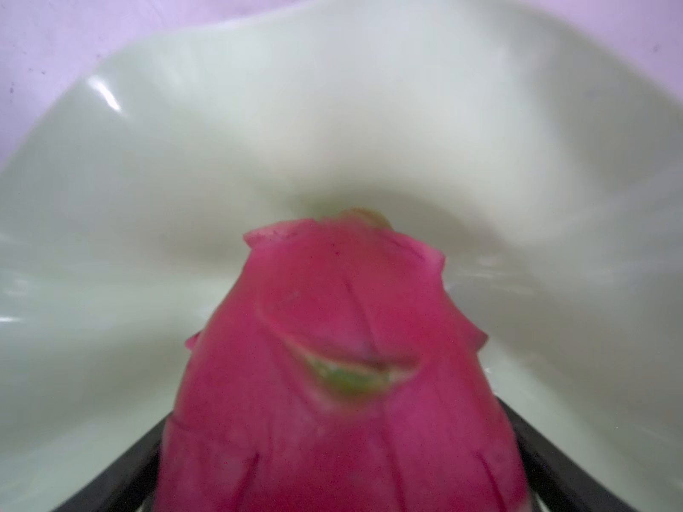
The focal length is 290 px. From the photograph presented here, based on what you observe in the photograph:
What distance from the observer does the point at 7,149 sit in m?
0.124

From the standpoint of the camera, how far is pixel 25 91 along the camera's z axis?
4.69 inches

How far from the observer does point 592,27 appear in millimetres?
96

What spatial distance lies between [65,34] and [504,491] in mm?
200

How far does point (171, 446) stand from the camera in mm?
59

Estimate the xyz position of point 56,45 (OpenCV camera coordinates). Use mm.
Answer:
(-118, -81, 114)

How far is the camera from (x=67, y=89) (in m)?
0.117

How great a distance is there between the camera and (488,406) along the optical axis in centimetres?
6.5

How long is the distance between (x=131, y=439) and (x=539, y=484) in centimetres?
18.1

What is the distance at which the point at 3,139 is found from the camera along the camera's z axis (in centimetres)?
12.4

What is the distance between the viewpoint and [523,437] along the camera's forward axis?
0.073 metres

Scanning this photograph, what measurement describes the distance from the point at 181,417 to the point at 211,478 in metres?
0.014

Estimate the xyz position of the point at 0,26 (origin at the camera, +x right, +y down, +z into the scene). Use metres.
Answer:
(-0.142, -0.090, 0.114)

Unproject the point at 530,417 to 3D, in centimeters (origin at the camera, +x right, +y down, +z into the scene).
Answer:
(8.4, 6.7, 13.1)

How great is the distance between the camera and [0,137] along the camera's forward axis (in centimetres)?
12.4

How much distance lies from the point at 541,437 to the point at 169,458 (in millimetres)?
87
